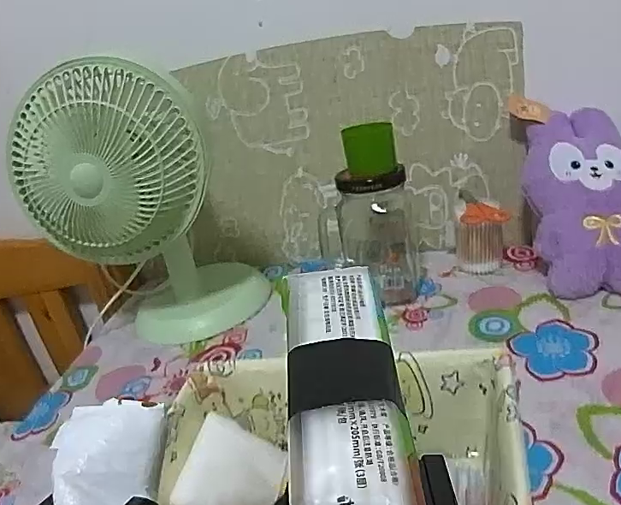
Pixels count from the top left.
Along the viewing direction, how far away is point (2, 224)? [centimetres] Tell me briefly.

Point (2, 224) appears at a camera distance of 77.1 cm.

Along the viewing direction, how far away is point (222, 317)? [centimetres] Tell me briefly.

Point (222, 317) appears at a camera distance of 57.9 cm.

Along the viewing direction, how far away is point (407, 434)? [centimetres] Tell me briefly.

Point (407, 434) appears at a camera distance of 8.9 cm.

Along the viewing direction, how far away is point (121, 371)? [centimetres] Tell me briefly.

Point (121, 371) appears at a camera distance of 53.8 cm.

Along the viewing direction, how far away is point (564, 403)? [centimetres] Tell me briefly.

Point (564, 403) appears at a camera distance of 35.7 cm.

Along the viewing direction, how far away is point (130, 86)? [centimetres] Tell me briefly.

Point (130, 86) appears at a camera distance of 43.5 cm.

